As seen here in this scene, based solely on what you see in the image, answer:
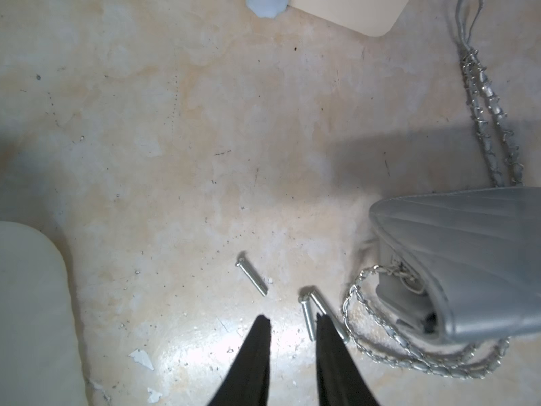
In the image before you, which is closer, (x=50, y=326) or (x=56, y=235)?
(x=50, y=326)

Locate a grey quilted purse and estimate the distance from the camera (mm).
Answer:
(497, 260), 89 mm

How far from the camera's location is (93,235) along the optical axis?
0.585 ft

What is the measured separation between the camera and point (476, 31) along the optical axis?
0.16 meters

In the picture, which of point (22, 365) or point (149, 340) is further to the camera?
point (149, 340)

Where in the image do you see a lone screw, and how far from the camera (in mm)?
(252, 277), 172 mm

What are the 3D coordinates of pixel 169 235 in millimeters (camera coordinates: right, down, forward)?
(-76, 23, 176)

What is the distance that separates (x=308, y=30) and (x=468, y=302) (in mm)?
181

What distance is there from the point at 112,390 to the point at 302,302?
0.16m

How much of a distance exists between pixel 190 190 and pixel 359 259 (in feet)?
0.45

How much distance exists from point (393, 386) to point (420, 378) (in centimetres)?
2.2

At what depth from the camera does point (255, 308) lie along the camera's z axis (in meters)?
0.18

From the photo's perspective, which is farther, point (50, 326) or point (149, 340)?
point (149, 340)

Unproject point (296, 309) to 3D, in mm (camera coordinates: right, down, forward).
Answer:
(20, 76, 175)

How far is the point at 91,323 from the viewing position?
181 mm

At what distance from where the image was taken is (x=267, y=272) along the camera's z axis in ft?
0.57

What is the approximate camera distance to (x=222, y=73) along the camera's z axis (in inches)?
6.69

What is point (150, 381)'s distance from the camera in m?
0.18

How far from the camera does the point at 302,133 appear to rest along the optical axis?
6.67 inches
